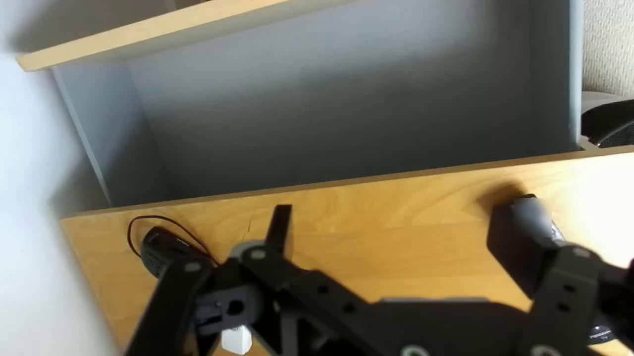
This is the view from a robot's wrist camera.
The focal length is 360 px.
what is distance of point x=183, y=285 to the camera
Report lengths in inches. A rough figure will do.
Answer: 4 inches
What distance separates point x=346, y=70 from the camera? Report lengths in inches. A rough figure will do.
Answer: 26 inches
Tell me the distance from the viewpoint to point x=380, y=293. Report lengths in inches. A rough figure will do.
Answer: 20 inches
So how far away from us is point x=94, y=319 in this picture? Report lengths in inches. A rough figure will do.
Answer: 29 inches
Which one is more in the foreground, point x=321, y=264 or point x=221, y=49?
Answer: point x=321, y=264
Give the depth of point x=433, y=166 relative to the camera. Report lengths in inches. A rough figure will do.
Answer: 27 inches
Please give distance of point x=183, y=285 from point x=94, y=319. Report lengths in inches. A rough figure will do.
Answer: 31 inches
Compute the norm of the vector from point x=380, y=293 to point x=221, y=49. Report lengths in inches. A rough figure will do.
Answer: 21 inches
